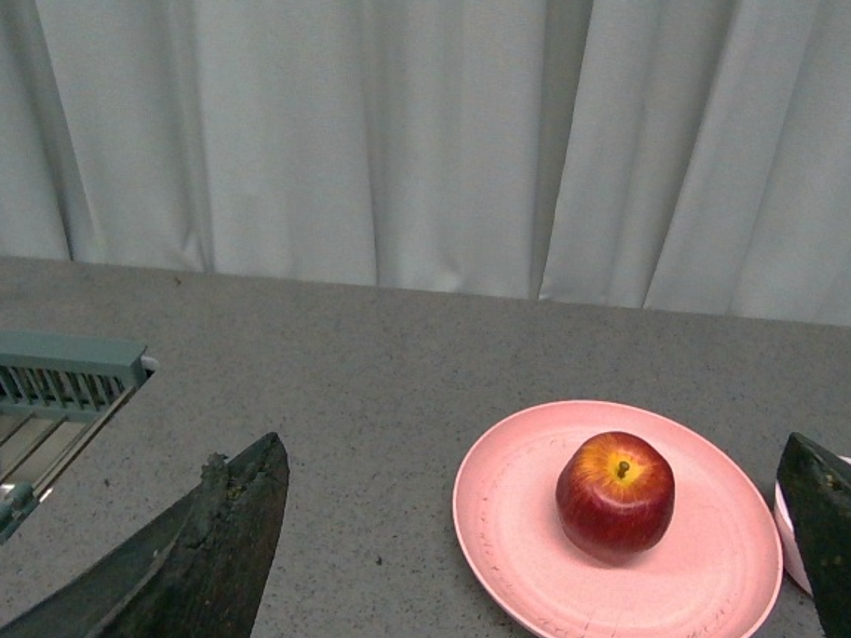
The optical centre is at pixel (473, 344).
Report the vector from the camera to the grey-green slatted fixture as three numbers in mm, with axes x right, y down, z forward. (-427, 41, 612)
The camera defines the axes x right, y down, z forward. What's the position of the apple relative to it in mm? (92, 89, 379)
